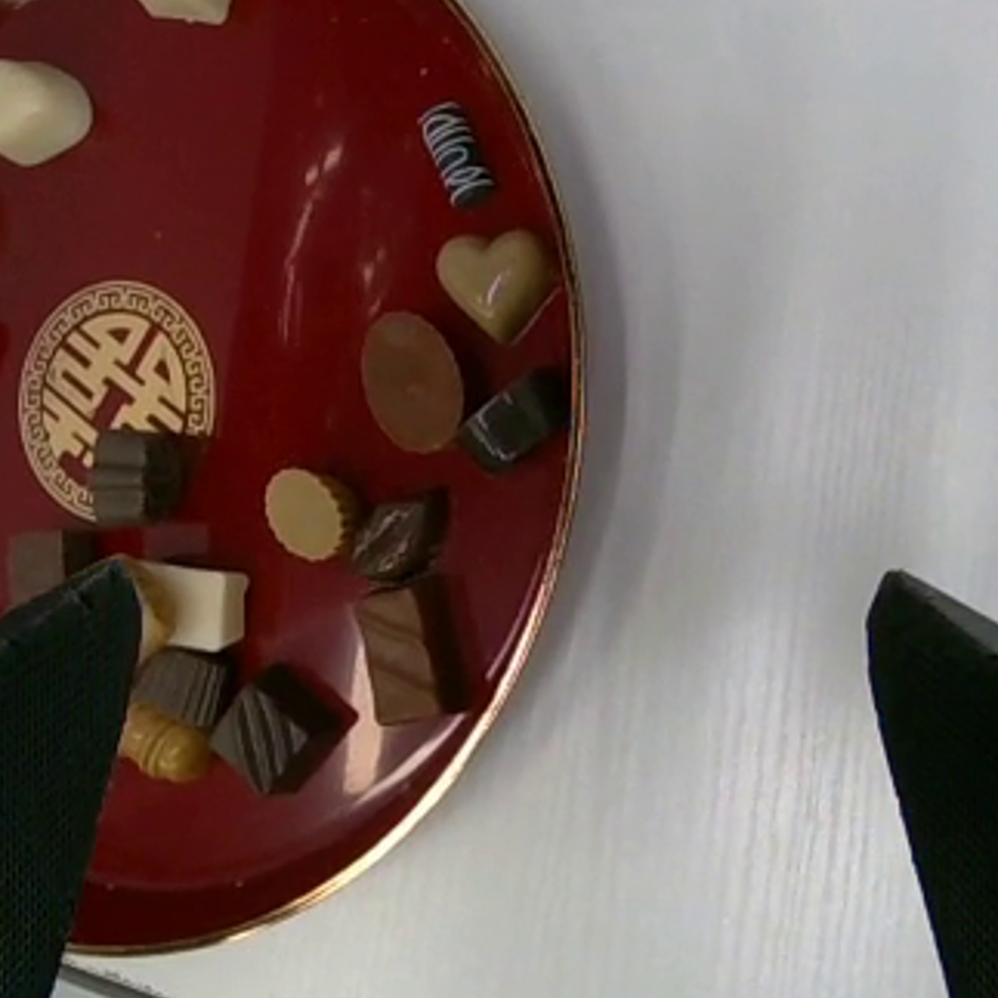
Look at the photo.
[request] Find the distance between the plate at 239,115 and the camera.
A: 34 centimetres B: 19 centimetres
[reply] A
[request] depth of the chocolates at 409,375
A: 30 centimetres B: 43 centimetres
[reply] A
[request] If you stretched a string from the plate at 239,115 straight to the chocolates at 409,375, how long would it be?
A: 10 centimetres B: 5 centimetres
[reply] A
